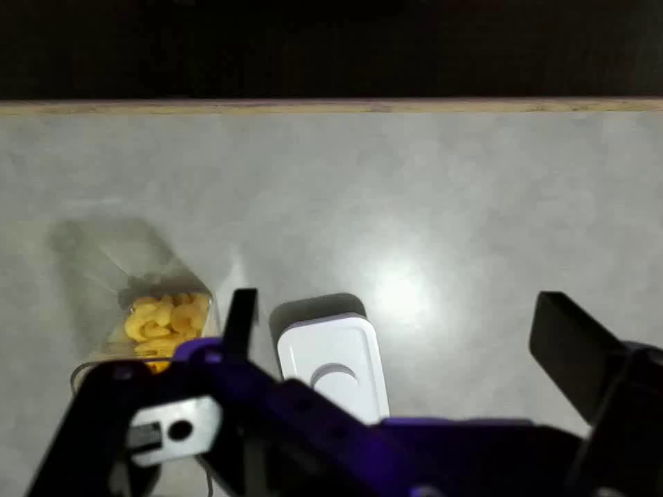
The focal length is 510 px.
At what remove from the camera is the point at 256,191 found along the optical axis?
1.663ft

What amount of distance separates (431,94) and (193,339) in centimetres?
99.5

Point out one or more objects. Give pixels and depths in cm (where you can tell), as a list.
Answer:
- button (338, 386): 55.4 cm
- bowl (213, 322)
- lid (311, 344): 54.3 cm

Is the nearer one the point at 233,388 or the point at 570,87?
the point at 233,388

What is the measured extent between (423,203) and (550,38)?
978mm

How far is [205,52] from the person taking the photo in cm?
120.3

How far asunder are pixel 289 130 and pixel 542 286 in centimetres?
32.2

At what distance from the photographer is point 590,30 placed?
1265 millimetres

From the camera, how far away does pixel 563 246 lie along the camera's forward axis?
0.550m

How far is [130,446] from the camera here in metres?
0.092

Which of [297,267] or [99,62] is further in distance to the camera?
[99,62]

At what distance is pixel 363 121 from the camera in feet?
1.614

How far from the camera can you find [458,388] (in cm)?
60.4

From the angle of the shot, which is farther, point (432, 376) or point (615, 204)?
point (432, 376)

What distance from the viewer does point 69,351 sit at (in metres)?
0.552

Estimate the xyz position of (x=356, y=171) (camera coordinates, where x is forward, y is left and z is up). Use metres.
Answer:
(0.507, -0.024, 0.077)

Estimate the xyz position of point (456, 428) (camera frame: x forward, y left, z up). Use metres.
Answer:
(0.097, -0.023, -0.034)

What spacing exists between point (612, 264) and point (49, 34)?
4.085 ft
